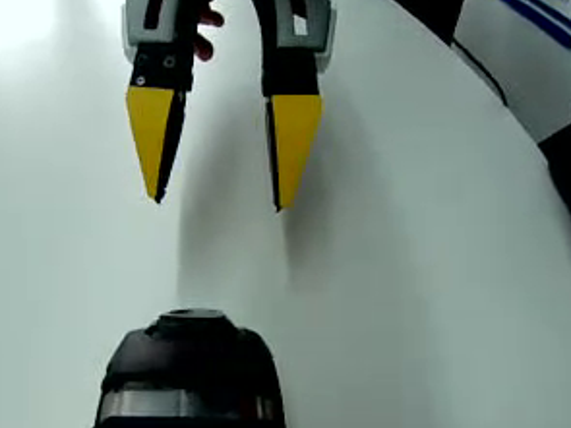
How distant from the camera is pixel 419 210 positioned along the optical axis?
0.254 meters

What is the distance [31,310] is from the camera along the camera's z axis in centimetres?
16.5

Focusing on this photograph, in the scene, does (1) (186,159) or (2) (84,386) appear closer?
(2) (84,386)

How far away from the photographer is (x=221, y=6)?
0.516 meters

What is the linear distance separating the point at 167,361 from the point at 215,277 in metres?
0.117

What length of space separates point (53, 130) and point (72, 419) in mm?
223

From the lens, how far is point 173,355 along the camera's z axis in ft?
0.265

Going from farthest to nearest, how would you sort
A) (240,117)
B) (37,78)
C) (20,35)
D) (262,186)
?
(20,35), (37,78), (240,117), (262,186)

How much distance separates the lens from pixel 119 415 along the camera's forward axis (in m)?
0.067

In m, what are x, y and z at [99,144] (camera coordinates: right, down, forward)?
(-0.125, -0.053, 0.261)

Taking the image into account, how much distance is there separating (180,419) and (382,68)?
0.414 meters

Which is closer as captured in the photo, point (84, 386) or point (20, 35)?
point (84, 386)

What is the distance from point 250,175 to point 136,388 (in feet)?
0.623

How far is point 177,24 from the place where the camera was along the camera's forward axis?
164 mm

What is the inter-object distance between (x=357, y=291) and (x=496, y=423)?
3.90 inches

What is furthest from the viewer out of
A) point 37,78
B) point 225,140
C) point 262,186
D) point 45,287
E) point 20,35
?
point 20,35

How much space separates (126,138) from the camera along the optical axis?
0.268 metres

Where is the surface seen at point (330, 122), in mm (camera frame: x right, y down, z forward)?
(36, -71, 311)

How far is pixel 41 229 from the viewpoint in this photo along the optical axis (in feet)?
0.663

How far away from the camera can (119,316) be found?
17.2cm

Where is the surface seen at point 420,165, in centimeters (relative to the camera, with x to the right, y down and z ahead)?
(10.1, -3.9, 29.1)

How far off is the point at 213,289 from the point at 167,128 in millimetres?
79

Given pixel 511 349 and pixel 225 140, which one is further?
pixel 225 140
